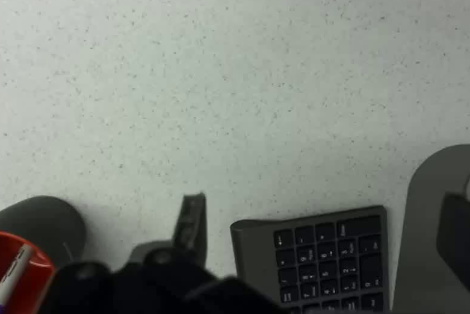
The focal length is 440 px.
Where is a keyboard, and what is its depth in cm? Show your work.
Position in the image: (312, 260)
Opposite edges: (237, 273), (387, 258)
Span in pixels = sqrt((387 - 237)**2 + (273 - 258)**2) = 151 px
Actual span ~ 13.7 cm
Depth = focal length * actual span / span in pixels = 440 * 13.7 / 151 = 39.9 cm
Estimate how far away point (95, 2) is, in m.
0.347
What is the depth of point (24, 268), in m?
0.360
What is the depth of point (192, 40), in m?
0.354
